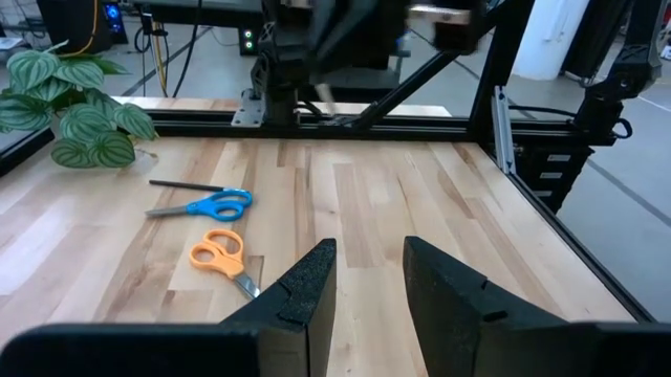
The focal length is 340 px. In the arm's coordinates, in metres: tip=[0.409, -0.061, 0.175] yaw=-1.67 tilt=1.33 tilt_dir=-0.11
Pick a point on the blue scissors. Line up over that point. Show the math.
Blue scissors: at (215, 204)
Spot straight below the gripper: below the picture
Gap right in the picture ≈ -0.153 m
Gap up in the picture ≈ 0.258 m
Picture right, in the arm's axes = (cos(yaw), sin(yaw)) = (cos(-1.67), sin(-1.67)) = (-0.099, -0.995)
Picture up, in the arm's axes = (-sin(yaw), cos(yaw)) = (0.995, -0.099)
Move = gap right × picture right + gap up × picture up = -0.153 × (-0.099, -0.995) + 0.258 × (0.995, -0.099) = (0.272, 0.127) m
Target = tip + move = (0.409, -0.061) + (0.272, 0.127) = (0.681, 0.066) m
Distance to move = √(0.272² + 0.127²) = 0.300 m
Lined up before the move (within 0.02 m)? 0.300 ≥ 0.02, so no
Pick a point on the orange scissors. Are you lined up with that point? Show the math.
Orange scissors: at (226, 263)
Spot straight below the gripper: below the picture
Gap right in the picture ≈ -0.113 m
Gap up in the picture ≈ 0.162 m
Picture right, in the arm's axes = (cos(yaw), sin(yaw)) = (cos(-1.67), sin(-1.67)) = (-0.099, -0.995)
Picture up, in the arm's axes = (-sin(yaw), cos(yaw)) = (0.995, -0.099)
Move = gap right × picture right + gap up × picture up = -0.113 × (-0.099, -0.995) + 0.162 × (0.995, -0.099) = (0.172, 0.096) m
Target = tip + move = (0.409, -0.061) + (0.172, 0.096) = (0.581, 0.035) m
Distance to move = √(0.172² + 0.096²) = 0.197 m
Lined up (within 0.02 m)? 0.197 ≥ 0.02, so no
